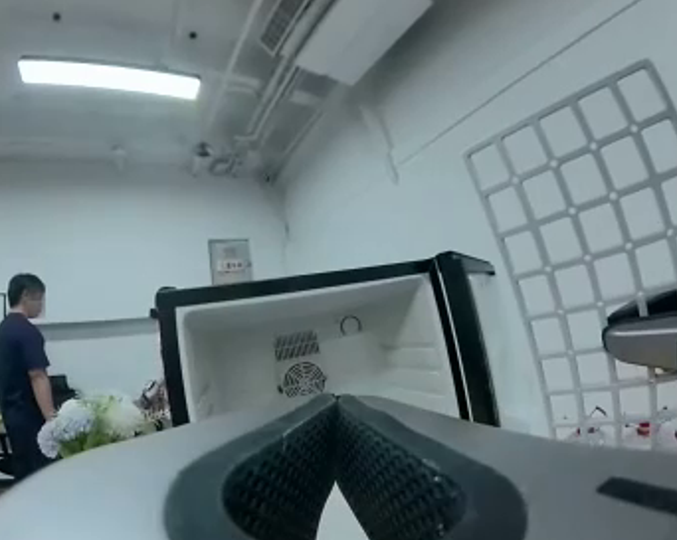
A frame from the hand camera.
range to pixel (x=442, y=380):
45.6 cm
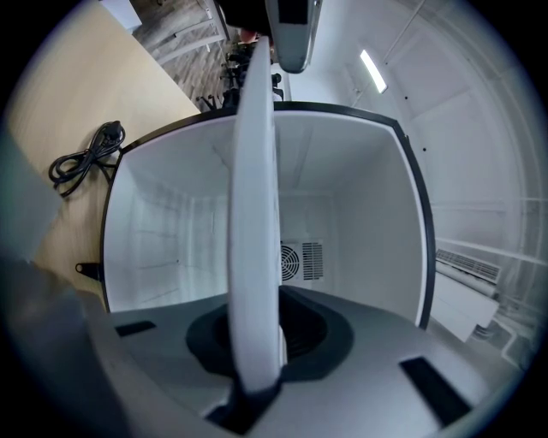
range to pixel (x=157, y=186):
20.6 cm
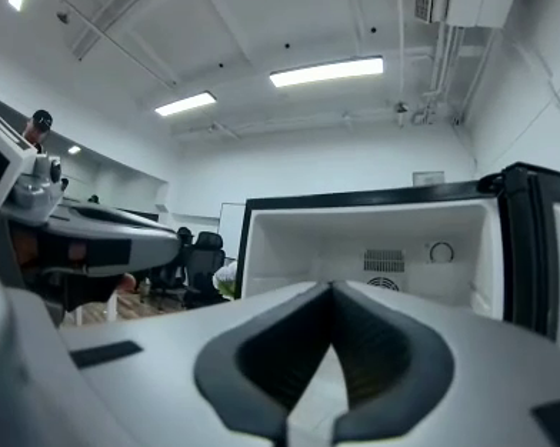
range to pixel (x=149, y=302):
324.4 cm
